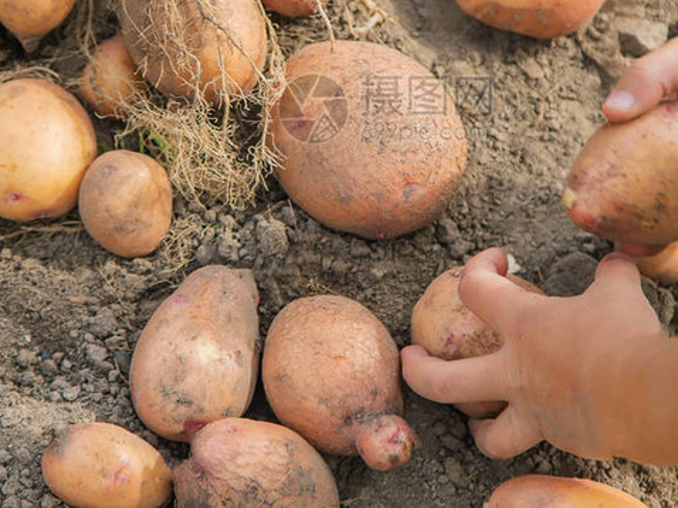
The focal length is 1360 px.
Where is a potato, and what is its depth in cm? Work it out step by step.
Position in the image: (366, 139)
Opposite edges: (291, 57), (436, 217)
Apparent size = √((436 − 291)² + (217 − 57)²) = 216 px
Real size ≈ 8.3 cm
Depth = focal length × real size / apparent size = 1360 × 8.3 / 216 = 52.3 cm
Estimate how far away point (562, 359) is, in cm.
41.2
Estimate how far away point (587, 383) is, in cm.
40.0
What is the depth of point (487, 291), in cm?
45.7
